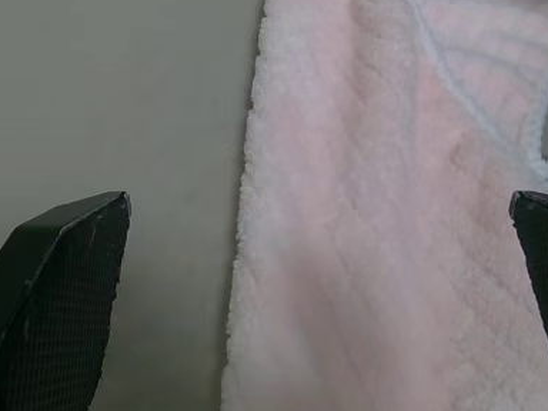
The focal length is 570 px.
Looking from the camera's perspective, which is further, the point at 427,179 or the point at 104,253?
the point at 427,179

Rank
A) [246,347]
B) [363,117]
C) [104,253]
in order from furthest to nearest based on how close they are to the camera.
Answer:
[363,117]
[246,347]
[104,253]

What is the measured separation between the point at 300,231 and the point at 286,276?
1.8 centimetres

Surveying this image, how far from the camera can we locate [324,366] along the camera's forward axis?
170 millimetres

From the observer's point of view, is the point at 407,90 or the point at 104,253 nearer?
the point at 104,253

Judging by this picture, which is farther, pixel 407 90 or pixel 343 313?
pixel 407 90

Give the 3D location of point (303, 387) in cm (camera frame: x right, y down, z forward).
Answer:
(0.8, 5.2, 16.5)

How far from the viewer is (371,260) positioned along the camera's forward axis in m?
0.194

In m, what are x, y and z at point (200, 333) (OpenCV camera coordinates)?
(-0.022, 0.038, 0.170)

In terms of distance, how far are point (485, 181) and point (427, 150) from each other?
26 mm

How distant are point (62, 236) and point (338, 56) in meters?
0.205

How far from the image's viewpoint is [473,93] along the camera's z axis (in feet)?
0.856

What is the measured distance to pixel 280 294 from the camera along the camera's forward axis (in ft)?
0.590

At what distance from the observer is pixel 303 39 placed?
261 millimetres

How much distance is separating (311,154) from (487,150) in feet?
0.261

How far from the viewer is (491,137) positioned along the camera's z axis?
243 mm

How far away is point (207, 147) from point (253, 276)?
5.9 centimetres

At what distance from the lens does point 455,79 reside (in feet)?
0.853

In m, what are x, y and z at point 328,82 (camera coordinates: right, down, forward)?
(0.024, -0.054, 0.245)

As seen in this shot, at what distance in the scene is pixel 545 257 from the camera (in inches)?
3.69

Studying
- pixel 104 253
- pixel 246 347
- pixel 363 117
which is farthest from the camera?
pixel 363 117

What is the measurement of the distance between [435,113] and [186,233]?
125 mm

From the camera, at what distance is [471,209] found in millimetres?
218
